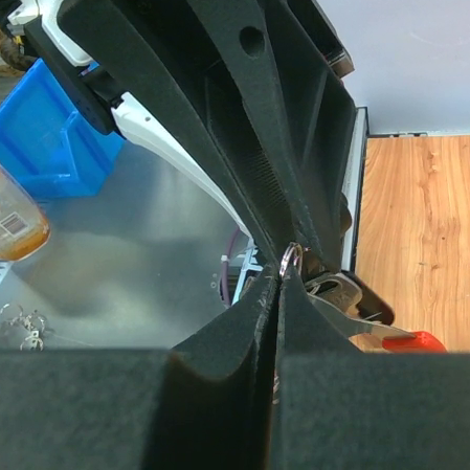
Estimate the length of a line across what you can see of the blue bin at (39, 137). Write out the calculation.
Actual span ≈ 19.7 cm
Edges: (6, 99), (99, 189)
Apparent span = √((99 − 6)² + (189 − 99)²) = 129 px
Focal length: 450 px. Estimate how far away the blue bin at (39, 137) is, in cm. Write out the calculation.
Depth = focal length × actual span / apparent span = 450 × 19.7 / 129 = 68.7 cm
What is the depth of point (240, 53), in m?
0.142
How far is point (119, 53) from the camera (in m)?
0.147
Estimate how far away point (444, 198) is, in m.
0.552
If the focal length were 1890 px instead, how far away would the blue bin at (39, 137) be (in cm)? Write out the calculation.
Depth = focal length × actual span / apparent span = 1890 × 19.7 / 129 = 288.6 cm
